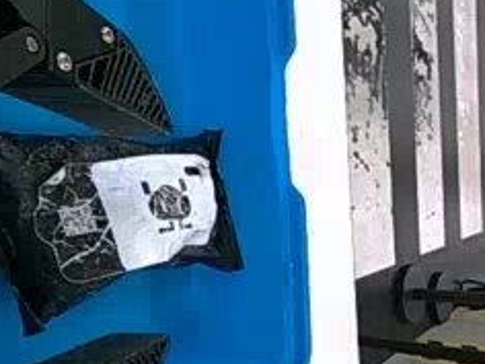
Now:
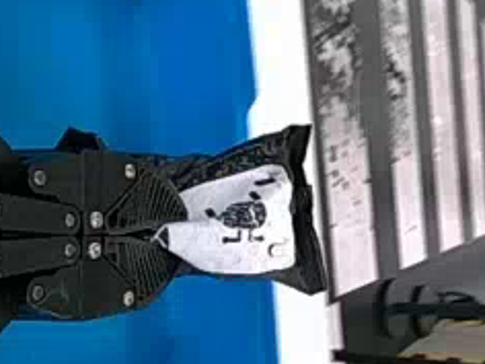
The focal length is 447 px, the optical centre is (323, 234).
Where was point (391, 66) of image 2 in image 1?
[418, 46]
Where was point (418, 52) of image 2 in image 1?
[444, 33]
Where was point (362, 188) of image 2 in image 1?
[385, 170]
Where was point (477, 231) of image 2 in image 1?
out of view
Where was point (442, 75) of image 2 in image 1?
[469, 57]
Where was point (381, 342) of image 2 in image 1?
[397, 327]
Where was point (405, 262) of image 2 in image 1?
[424, 248]
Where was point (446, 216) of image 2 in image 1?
[467, 204]
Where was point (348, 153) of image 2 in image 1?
[369, 134]
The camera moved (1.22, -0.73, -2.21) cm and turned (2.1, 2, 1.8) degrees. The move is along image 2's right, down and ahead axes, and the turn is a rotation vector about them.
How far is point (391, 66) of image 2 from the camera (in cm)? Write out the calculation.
Match in image 1: (418, 46)
Lens distortion: small
With the camera's turn undone = (418, 46) rotated by (-2.1, -2, -1.8) degrees = (395, 64)
Parallax in x = 395 - 391 = 4 px, too small to triangulate
Depth by eye: about 253.1 cm
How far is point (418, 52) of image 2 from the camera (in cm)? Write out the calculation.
Match in image 1: (444, 33)
Lens distortion: small
With the camera's turn undone = (444, 33) rotated by (-2.1, -2, -1.8) degrees = (420, 51)
Parallax in x = 420 - 418 = 2 px, too small to triangulate
Depth by eye: about 290.1 cm
